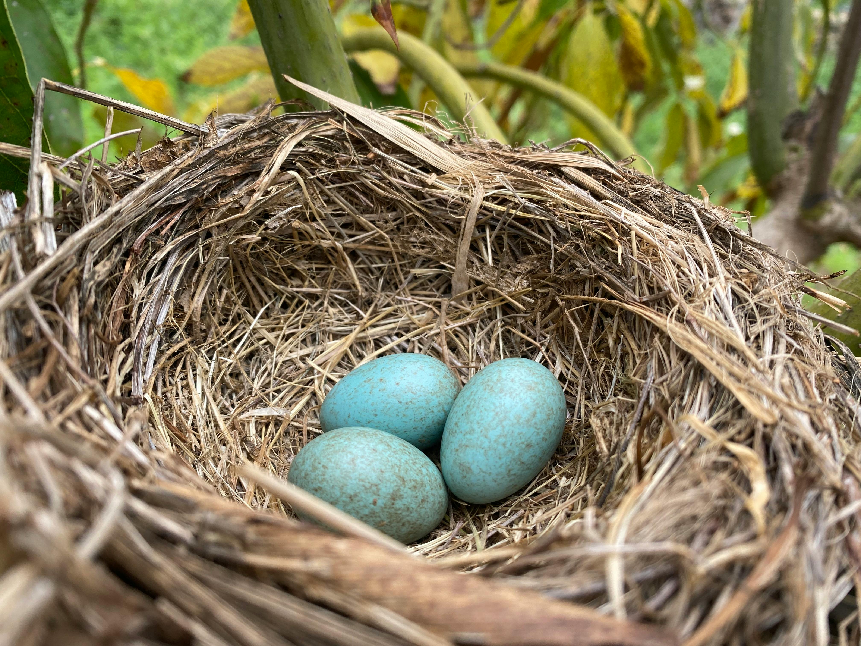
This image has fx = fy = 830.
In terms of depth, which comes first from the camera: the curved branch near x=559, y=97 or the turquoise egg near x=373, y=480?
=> the turquoise egg
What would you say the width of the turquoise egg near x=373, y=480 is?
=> ~18 millimetres
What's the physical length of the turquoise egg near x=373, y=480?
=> ~33 millimetres
